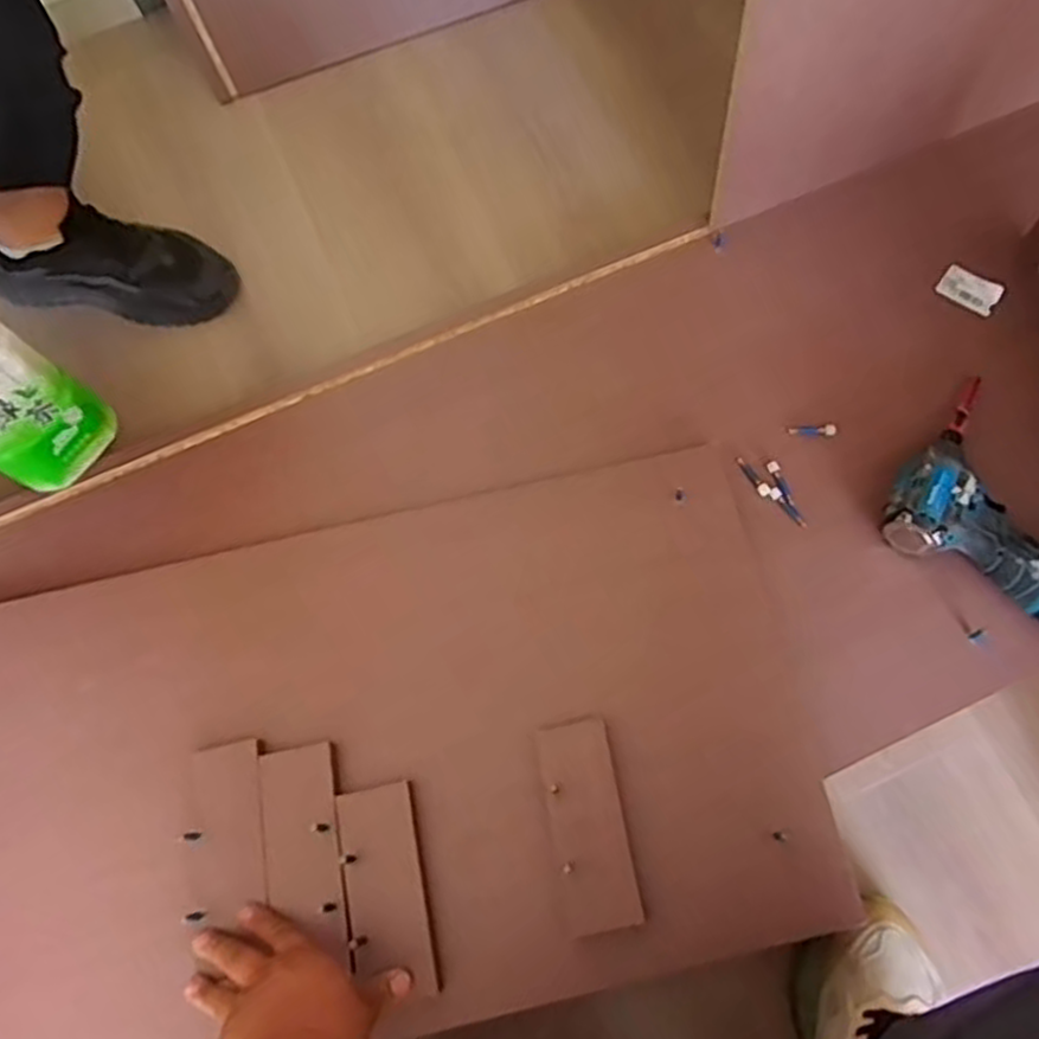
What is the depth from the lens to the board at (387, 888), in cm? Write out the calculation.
Edges: (387, 784), (419, 995)
Real size parallel to the image plane ≈ 17.3 cm
Size in the image = √((419 − 387)² + (995 − 784)²) = 213 px
Focal length ≈ 830 px
Depth = focal length × real size / size in the image = 830 × 17.3 / 213 = 67.4 cm
